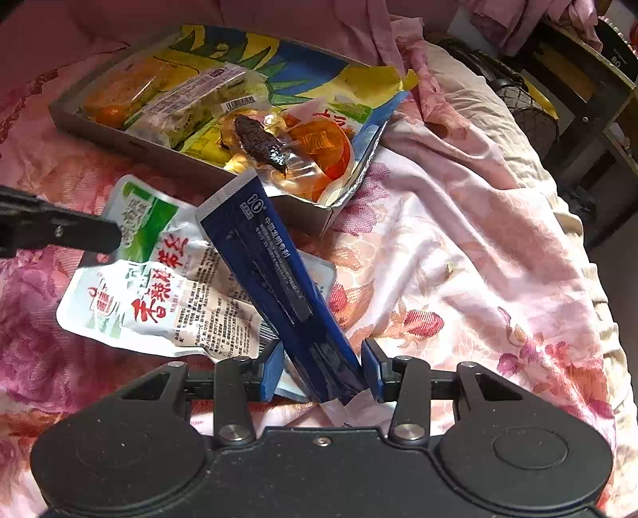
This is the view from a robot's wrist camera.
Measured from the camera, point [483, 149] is 26 cm away.
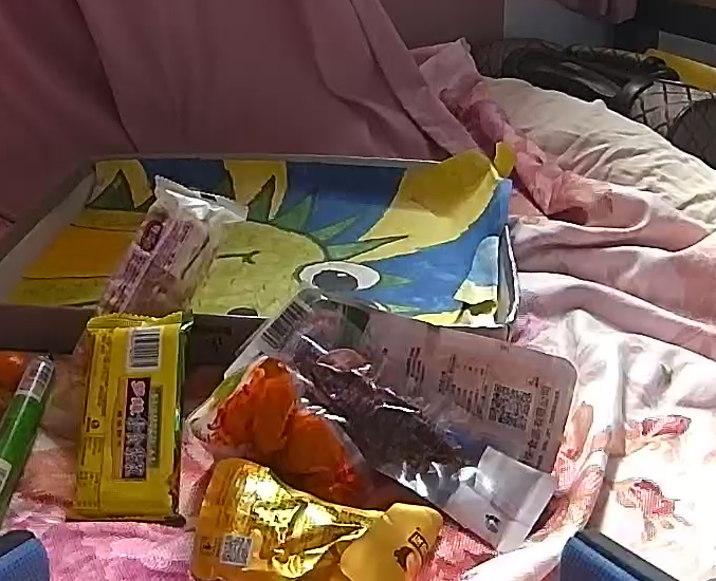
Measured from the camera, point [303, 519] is 33 cm away.
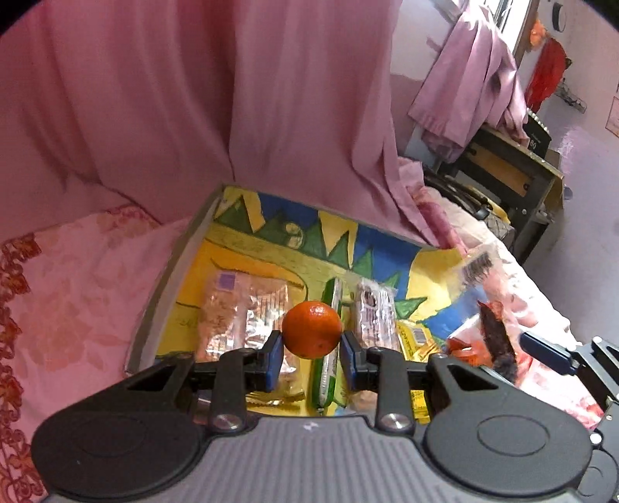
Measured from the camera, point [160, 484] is 4 cm away.
